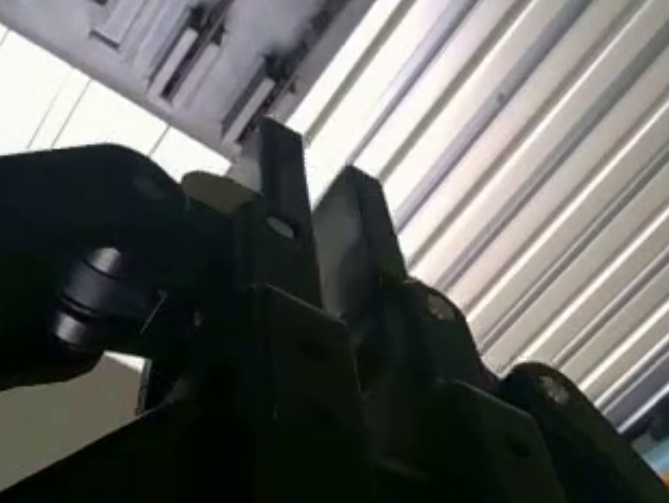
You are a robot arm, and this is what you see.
distance from camera to the spot at pixel column 467, row 441? about 92 mm
Has the spot at pixel column 613, row 458 got more than 190 mm of space between it and the camera? Answer yes or no. no
Estimate, in the real 3D scene, the distance from the spot at pixel column 449, row 359 to the spot at pixel column 467, row 441. about 21 mm
